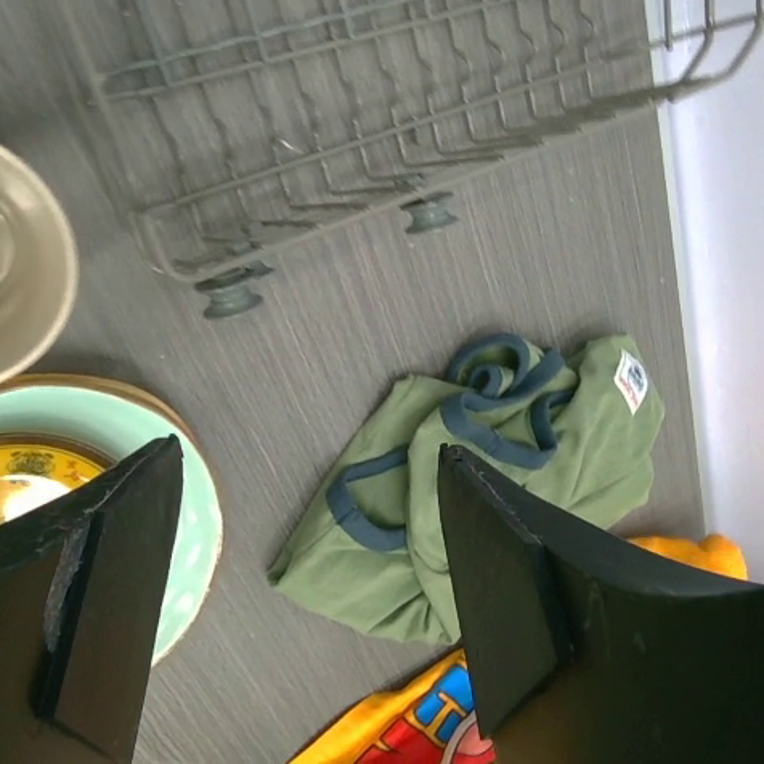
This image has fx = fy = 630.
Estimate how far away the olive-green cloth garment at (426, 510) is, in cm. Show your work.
Physical size ≈ 32.7 cm
Edge pixels: (300, 603), (637, 357)
Size in pixels = √((637 − 300)² + (603 − 357)²) = 417 px
Depth = focal length × physical size ÷ size in pixels = 630 × 32.7 ÷ 417 = 49.4 cm
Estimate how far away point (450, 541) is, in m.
0.135
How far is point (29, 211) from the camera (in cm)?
24.1
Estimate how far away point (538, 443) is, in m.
0.471
